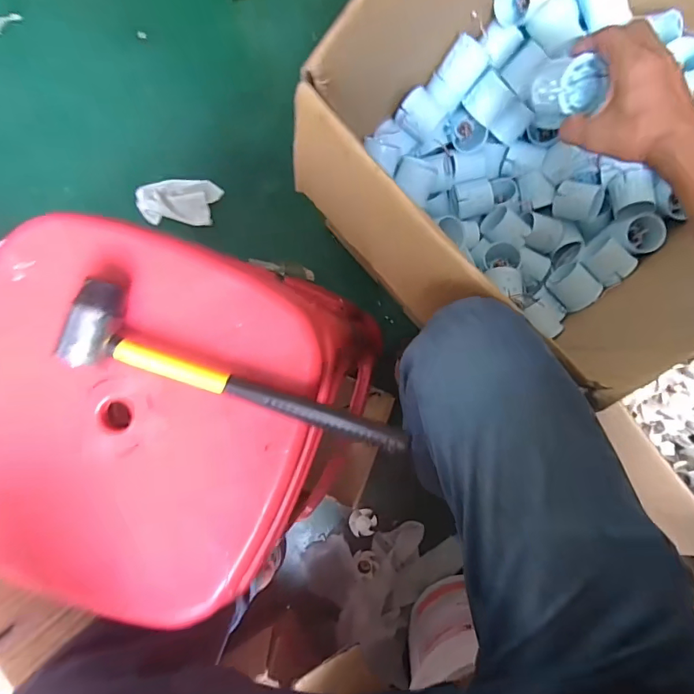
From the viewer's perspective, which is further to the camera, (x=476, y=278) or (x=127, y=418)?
(x=476, y=278)

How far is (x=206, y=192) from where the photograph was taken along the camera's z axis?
77.3cm

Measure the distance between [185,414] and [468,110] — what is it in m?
0.540

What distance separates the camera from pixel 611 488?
32.3cm

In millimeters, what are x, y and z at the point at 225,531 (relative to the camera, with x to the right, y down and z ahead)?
(-88, 133, 332)

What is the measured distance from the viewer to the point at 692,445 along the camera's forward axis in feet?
2.097

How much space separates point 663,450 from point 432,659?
0.418 meters

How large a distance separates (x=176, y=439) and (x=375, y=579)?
0.541m

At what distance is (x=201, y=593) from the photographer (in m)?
0.329

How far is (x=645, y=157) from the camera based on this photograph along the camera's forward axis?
387 mm

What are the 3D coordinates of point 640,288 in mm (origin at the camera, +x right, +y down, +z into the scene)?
(368, -73, 577)

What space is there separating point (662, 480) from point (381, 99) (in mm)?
590

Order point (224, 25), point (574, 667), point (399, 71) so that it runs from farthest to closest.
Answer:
point (224, 25) → point (399, 71) → point (574, 667)

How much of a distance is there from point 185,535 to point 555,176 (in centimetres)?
65.9

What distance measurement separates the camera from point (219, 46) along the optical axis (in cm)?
79.7

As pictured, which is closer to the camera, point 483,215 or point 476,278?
point 476,278

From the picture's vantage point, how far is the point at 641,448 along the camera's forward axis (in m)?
0.576

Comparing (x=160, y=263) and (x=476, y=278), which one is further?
(x=476, y=278)

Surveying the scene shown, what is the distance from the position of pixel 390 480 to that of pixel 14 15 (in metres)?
1.000

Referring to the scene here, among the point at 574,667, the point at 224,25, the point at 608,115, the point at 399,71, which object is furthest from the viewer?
the point at 224,25

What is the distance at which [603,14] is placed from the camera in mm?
624

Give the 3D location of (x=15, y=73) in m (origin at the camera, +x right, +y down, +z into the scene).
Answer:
(-0.573, -0.473, 0.794)

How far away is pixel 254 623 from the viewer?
2.411ft
